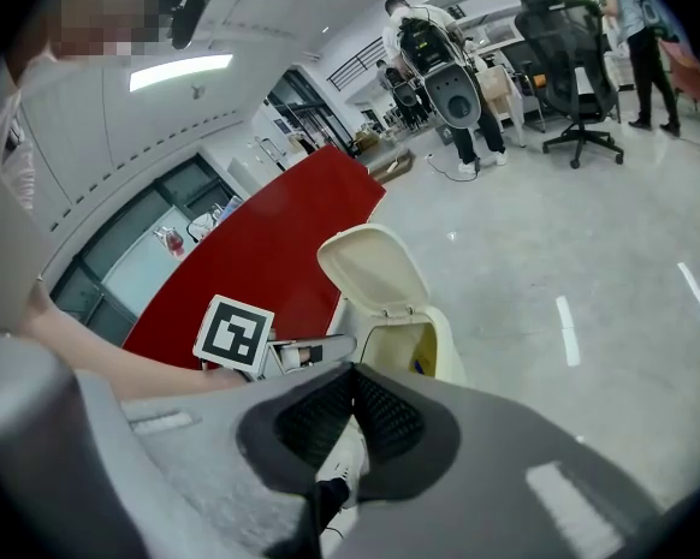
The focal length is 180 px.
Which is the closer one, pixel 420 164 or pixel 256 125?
pixel 420 164

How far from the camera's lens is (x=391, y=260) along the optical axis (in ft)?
0.965

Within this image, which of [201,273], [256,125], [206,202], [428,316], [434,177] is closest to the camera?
[201,273]

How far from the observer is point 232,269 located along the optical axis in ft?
0.911

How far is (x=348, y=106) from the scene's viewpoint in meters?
4.761

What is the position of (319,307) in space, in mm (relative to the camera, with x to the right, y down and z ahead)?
(-68, 62, 398)

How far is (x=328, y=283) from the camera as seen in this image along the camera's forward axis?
0.427 metres

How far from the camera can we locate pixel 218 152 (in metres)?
2.401

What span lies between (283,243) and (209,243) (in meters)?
0.139

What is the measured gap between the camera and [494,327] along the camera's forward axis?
0.564m

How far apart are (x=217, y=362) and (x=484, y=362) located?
73.6 centimetres

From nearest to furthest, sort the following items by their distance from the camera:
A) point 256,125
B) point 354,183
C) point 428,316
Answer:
point 428,316 < point 354,183 < point 256,125

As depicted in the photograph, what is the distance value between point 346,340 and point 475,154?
176.6 centimetres

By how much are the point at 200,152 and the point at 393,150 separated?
3540 mm

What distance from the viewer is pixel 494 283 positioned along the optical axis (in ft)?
2.180

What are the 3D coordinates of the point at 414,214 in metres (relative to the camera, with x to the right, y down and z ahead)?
(0.553, -0.557, 1.452)

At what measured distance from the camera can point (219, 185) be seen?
2.701 metres

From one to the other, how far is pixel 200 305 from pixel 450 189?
1765 mm

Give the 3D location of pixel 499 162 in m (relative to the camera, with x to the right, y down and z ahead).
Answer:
(1.260, -0.973, 1.089)

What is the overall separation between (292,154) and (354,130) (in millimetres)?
3878

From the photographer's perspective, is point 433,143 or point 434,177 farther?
point 433,143

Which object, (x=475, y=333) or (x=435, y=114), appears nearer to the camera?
(x=475, y=333)

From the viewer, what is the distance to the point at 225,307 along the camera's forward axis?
16.5 centimetres
